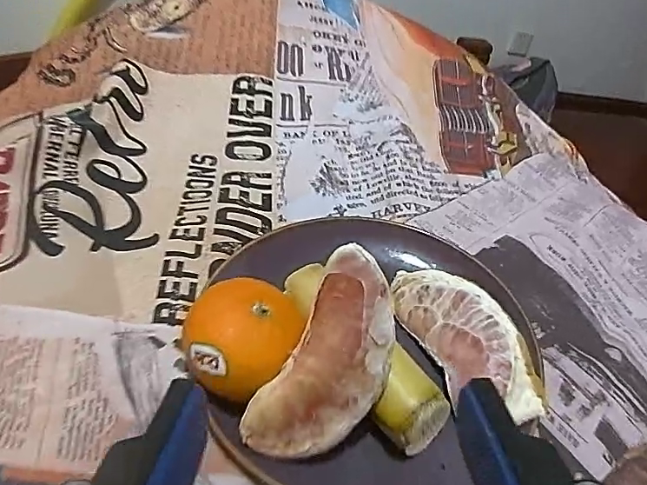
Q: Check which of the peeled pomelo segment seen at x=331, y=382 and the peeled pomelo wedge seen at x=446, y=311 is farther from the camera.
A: peeled pomelo wedge
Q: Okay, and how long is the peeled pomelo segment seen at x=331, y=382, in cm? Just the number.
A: 9.4
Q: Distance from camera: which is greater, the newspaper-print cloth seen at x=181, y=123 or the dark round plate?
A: newspaper-print cloth
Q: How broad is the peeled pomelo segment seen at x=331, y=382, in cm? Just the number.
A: 4.3
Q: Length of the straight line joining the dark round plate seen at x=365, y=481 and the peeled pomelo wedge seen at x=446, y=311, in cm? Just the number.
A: 11.0
